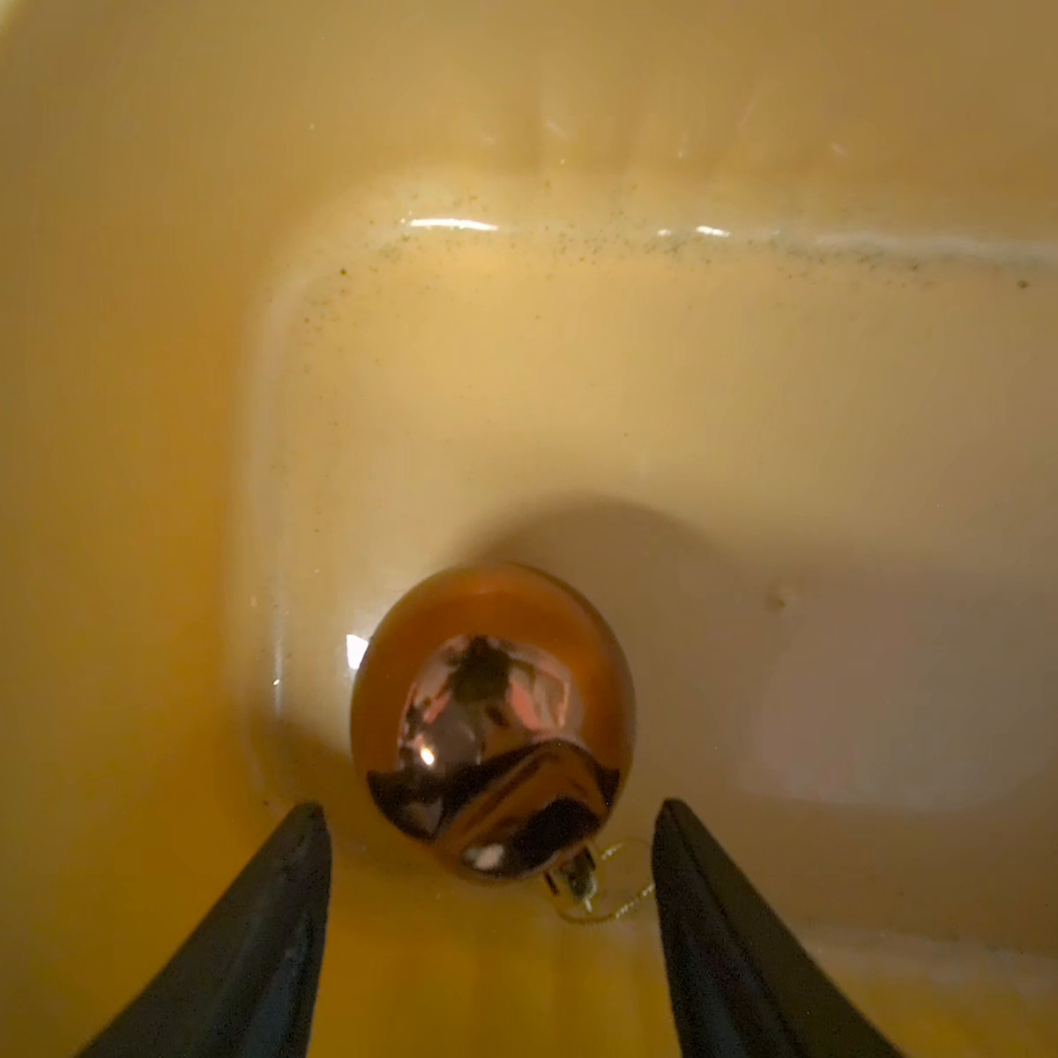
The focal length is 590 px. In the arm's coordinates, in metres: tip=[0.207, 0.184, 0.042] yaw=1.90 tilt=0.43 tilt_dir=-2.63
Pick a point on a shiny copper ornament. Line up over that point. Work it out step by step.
Shiny copper ornament: pixel (492, 724)
Going straight down, the gripper lands at: (500, 852)
Gap right in the picture ~ 0.000 m
Gap up in the picture ~ 0.023 m
Picture right, in the arm's axes = (cos(yaw), sin(yaw)) = (cos(1.90), sin(1.90)) = (-0.323, 0.946)
Picture up, in the arm's axes = (-sin(yaw), cos(yaw)) = (-0.946, -0.323)
Move = gap right * picture right + gap up * picture up = 0.000 * (-0.323, 0.946) + 0.023 * (-0.946, -0.323) = (-0.022, -0.007) m
New position = tip + move = (0.207, 0.184) + (-0.022, -0.007) = (0.185, 0.177) m
Distance to move = sqrt((-0.022)**2 + (-0.007)**2) = 0.023 m
Lined up already (within 0.02 m)? 0.023 >= 0.02, so no
